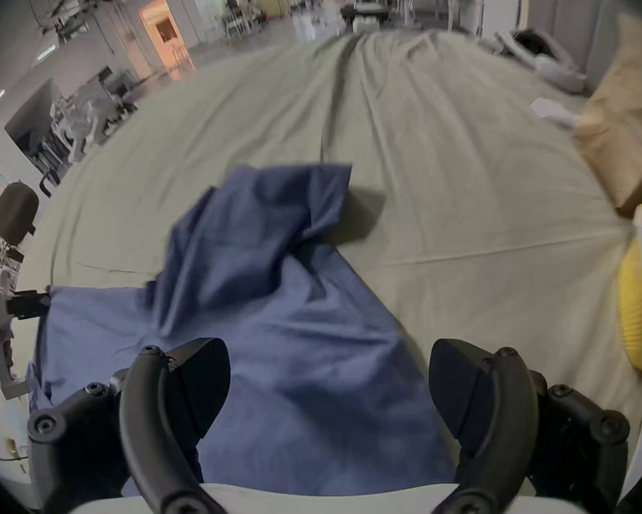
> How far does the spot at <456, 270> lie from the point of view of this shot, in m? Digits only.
0.131
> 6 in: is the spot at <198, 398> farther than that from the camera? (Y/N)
N
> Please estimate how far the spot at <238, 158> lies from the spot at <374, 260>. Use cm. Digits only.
17.7
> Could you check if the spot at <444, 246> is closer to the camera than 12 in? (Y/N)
Y
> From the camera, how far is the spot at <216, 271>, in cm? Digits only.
14.2
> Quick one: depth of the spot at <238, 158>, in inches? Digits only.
8.6
